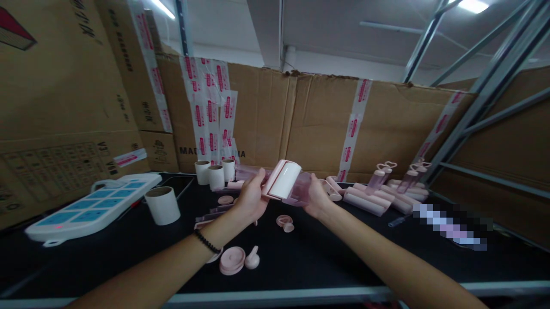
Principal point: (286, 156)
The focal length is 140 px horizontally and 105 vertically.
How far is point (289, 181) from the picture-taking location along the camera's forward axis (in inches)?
12.43

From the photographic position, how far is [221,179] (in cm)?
44.6

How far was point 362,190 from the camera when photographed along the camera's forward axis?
440 millimetres

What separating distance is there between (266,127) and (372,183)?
0.41 metres

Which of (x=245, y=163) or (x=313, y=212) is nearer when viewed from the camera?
(x=313, y=212)

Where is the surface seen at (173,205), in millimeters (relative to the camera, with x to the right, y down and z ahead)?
(-242, 139, 300)

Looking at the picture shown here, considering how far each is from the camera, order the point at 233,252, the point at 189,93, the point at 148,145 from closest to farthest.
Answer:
the point at 233,252 → the point at 189,93 → the point at 148,145

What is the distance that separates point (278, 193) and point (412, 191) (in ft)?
1.68

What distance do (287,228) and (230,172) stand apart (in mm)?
299

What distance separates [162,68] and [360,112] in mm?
622

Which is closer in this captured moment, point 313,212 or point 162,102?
point 313,212

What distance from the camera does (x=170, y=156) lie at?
508 millimetres

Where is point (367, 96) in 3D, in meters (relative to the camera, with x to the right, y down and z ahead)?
(0.268, -0.265, 0.463)

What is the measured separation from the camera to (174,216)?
303 millimetres

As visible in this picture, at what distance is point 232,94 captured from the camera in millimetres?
429

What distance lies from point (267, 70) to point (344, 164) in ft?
1.66

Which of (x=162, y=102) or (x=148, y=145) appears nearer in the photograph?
(x=162, y=102)

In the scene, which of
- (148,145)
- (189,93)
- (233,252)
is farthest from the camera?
(148,145)

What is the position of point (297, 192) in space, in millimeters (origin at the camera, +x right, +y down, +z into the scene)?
(30, 127, 372)

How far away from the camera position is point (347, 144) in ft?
1.79

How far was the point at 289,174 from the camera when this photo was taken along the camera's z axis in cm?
32.3

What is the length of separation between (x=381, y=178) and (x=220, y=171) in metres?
0.48

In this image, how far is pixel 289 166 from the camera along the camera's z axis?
33.0 cm
